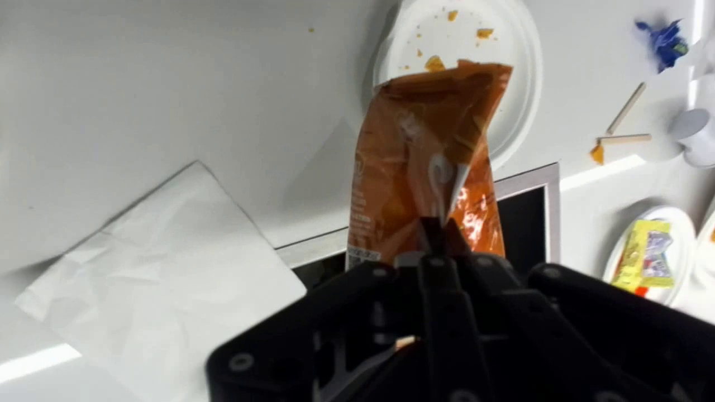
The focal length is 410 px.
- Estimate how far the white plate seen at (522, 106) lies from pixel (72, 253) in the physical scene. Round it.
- 0.33 m
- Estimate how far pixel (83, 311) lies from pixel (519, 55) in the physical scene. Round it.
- 0.35 m
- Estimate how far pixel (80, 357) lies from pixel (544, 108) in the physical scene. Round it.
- 0.39 m
